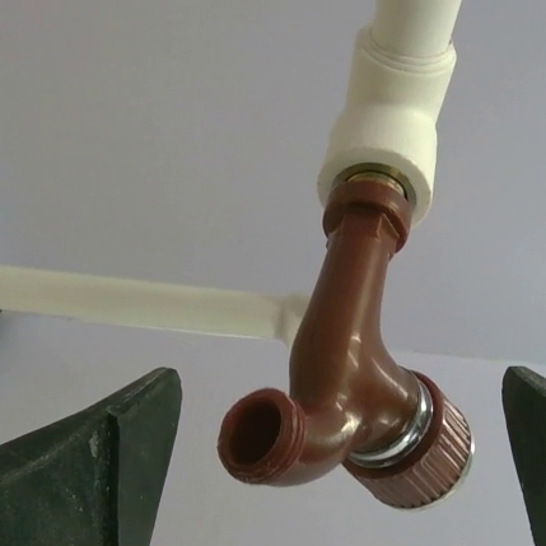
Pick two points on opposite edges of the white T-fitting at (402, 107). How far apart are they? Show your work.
True span: about 3.2 cm
Endpoints: (346, 97), (440, 114)
Span in the image = sqrt((440 - 346)^2 + (114 - 97)^2) = 96 px
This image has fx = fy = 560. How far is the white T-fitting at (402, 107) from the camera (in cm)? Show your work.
Distance = focal length * true span / span in the image = 560 * 3.2 / 96 = 18.7 cm
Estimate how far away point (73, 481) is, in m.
0.089
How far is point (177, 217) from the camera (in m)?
0.609
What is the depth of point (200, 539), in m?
0.512
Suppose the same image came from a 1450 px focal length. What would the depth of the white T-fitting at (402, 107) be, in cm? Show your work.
Distance = focal length * true span / span in the image = 1450 * 3.2 / 96 = 48.3 cm
